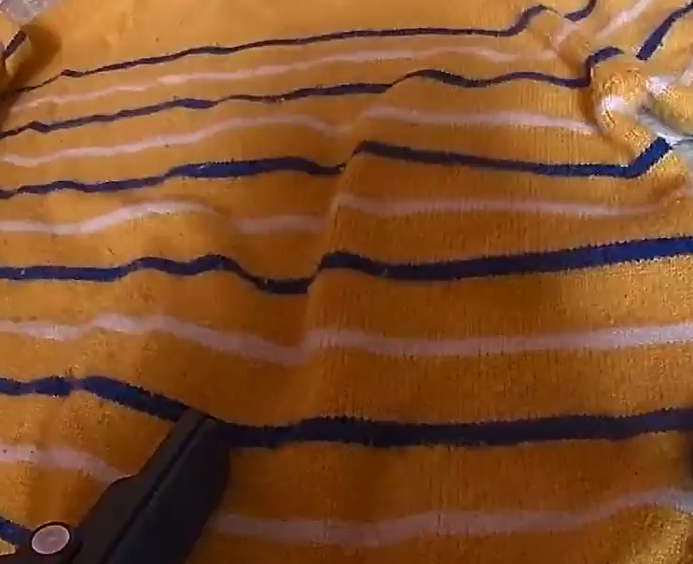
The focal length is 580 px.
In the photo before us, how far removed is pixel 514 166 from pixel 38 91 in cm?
24.5

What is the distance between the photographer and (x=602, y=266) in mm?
124

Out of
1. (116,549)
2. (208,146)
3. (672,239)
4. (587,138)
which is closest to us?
(116,549)

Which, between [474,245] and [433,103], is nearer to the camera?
[474,245]

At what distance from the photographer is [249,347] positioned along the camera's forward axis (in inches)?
5.21

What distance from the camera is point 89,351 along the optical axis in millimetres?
139

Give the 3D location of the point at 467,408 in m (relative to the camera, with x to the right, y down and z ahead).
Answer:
(0.024, 0.026, 0.111)

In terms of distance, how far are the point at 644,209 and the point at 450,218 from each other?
0.05m

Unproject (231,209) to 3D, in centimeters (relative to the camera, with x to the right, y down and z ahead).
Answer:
(-3.4, -2.1, 16.4)

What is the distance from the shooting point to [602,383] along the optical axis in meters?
0.11

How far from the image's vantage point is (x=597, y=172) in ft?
0.48

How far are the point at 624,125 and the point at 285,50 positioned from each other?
0.459 ft

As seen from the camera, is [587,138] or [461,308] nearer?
[461,308]

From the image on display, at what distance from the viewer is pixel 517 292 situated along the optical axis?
12.6cm

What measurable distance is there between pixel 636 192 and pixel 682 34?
89 millimetres

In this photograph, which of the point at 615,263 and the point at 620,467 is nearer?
the point at 620,467

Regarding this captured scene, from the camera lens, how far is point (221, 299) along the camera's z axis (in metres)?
0.14

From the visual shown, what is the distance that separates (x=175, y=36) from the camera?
0.26 m

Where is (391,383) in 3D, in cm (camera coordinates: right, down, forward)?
(0.9, 2.1, 11.8)

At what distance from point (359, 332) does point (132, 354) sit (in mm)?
57

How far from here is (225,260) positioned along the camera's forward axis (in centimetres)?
15.1

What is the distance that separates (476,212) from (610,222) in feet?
0.11

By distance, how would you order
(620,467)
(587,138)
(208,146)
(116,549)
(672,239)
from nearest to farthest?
(116,549), (620,467), (672,239), (587,138), (208,146)
